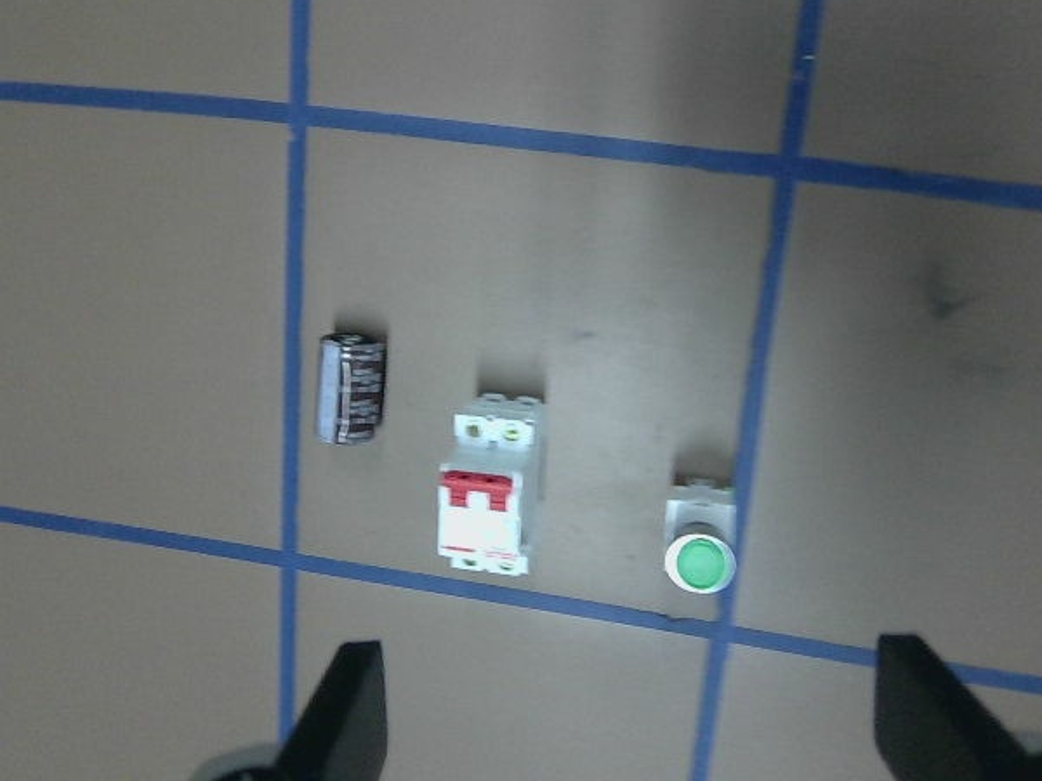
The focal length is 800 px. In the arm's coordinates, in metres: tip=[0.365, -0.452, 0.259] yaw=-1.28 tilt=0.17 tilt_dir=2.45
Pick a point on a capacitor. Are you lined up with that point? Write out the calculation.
Capacitor: at (353, 360)
Where the gripper would land: (657, 378)
Error right in the image ≈ -0.156 m
Error up in the image ≈ 0.010 m
Image right, in the arm's axes = (cos(yaw), sin(yaw)) = (cos(-1.28), sin(-1.28)) = (0.287, -0.958)
Image up, in the arm's axes = (-sin(yaw), cos(yaw)) = (0.958, 0.287)
Move = error right × image right + error up × image up = -0.156 × (0.287, -0.958) + 0.010 × (0.958, 0.287) = (-0.035, 0.152) m
Target = tip + move = (0.365, -0.452) + (-0.035, 0.152) = (0.330, -0.300) m
Distance to move = √((-0.035)² + 0.152²) = 0.156 m
Lined up (within 0.02 m)? 0.156 ≥ 0.02, so no
